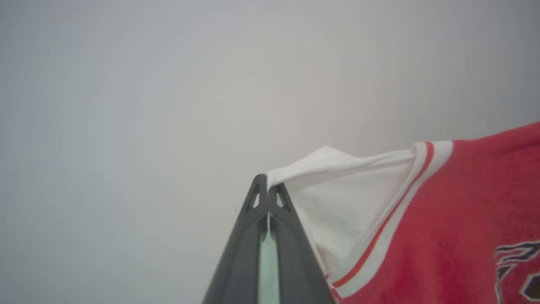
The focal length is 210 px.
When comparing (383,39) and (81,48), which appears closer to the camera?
(81,48)

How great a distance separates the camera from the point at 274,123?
1.068 feet

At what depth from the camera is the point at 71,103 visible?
274 millimetres

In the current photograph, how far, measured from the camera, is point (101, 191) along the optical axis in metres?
0.287

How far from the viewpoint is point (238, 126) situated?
12.50 inches

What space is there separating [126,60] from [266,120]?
21.5 cm

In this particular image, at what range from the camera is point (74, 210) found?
0.281 metres

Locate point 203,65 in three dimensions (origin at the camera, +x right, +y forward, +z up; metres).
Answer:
(-0.096, 0.297, 0.116)

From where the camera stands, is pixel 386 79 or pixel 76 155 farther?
pixel 386 79

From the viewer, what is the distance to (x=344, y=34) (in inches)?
12.73

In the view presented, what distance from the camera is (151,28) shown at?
10.89 inches

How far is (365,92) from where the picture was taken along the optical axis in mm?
336

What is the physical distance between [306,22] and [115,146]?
13.37 inches

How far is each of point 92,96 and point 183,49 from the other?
143mm

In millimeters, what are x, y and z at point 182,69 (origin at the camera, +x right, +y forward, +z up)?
(-124, 292, 108)

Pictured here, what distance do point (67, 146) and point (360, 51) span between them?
0.460m
